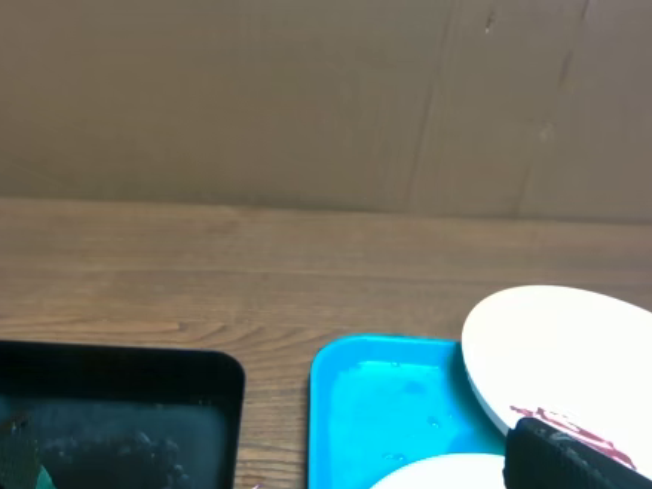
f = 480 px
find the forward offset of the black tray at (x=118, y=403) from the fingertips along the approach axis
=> 17.7 centimetres
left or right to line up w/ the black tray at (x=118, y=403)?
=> left
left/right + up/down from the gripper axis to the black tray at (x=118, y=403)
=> 10.3 centimetres to the left and 14.9 centimetres down
